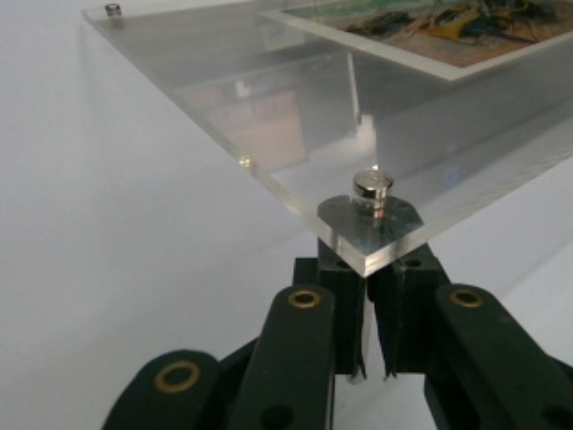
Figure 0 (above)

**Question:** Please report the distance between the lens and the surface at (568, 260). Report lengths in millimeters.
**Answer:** Around 159 mm.

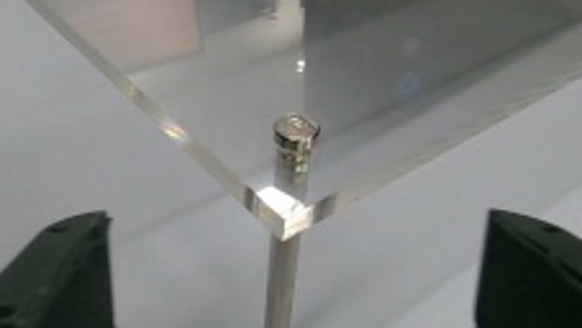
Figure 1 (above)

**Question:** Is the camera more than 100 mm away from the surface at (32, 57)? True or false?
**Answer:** True.

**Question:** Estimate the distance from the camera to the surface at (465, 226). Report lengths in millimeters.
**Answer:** Around 181 mm.

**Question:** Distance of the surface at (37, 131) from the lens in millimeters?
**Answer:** Around 165 mm.

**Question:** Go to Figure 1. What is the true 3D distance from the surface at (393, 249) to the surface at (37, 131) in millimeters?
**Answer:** Around 114 mm.

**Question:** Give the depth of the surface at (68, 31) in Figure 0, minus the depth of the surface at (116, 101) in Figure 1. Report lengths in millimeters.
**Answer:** 42 mm.

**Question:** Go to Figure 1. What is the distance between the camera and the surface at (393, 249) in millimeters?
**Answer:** Around 169 mm.

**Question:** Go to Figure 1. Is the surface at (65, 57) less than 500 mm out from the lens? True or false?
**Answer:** True.

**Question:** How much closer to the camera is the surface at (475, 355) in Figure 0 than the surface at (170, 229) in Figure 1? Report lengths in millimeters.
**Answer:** 100 mm.

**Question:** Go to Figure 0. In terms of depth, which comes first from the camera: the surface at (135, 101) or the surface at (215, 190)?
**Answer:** The surface at (215, 190).

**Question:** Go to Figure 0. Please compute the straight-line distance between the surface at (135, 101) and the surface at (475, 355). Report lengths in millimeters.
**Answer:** Around 188 mm.

